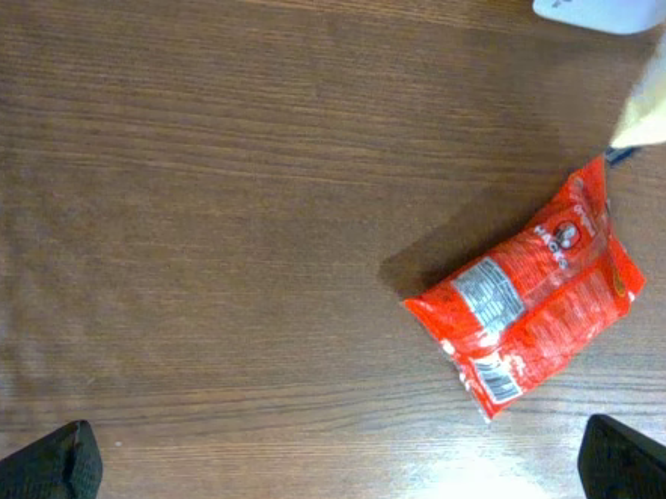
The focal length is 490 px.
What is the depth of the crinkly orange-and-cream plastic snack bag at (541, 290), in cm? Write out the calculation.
Actual size ≈ 14.1 cm
Endpoints: (454, 358), (614, 235)
Size in pixels = √((614 - 454)² + (358 - 235)²) = 202 px
Depth = focal length · actual size / size in pixels = 490 · 14.1 / 202 = 34.2 cm
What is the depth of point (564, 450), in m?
0.38
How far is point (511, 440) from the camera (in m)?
0.37
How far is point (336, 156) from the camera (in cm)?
31.8
